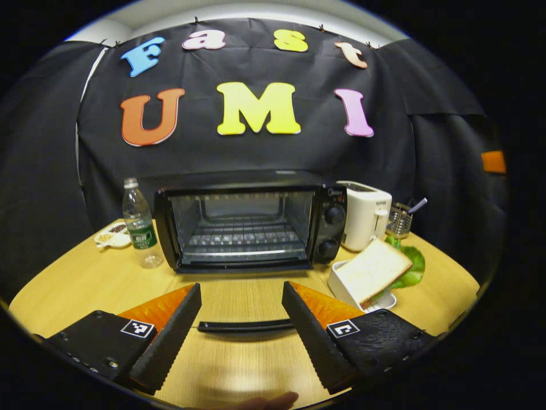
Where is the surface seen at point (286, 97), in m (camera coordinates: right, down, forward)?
(0.081, -0.527, 0.661)

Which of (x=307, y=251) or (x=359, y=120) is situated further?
(x=359, y=120)

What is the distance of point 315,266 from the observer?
36.1 cm

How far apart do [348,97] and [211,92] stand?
2.033ft

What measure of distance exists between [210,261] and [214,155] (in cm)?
50.1

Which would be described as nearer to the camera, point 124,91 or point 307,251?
point 307,251

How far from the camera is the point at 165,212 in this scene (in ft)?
0.854

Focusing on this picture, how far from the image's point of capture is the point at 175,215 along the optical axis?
0.941 feet

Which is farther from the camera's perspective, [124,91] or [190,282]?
[124,91]

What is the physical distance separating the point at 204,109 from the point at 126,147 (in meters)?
0.386

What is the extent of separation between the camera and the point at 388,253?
25.2 cm

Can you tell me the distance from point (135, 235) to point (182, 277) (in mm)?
138

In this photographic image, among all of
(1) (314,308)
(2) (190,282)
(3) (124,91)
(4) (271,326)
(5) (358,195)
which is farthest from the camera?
(3) (124,91)

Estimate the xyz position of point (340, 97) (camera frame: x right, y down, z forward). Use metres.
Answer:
(0.343, -0.565, 0.669)

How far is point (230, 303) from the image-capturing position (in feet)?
0.827

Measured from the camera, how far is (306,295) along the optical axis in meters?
0.118

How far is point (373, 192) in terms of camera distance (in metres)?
0.385

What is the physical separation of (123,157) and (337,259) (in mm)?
889

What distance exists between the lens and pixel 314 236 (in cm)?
32.6

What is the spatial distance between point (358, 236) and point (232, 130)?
60.6 cm

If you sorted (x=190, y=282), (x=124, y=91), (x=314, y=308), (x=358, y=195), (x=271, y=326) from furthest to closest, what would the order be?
(x=124, y=91) → (x=358, y=195) → (x=190, y=282) → (x=271, y=326) → (x=314, y=308)

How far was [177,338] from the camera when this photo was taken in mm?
66

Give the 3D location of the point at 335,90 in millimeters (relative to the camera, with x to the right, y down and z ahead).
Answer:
(319, -595, 654)
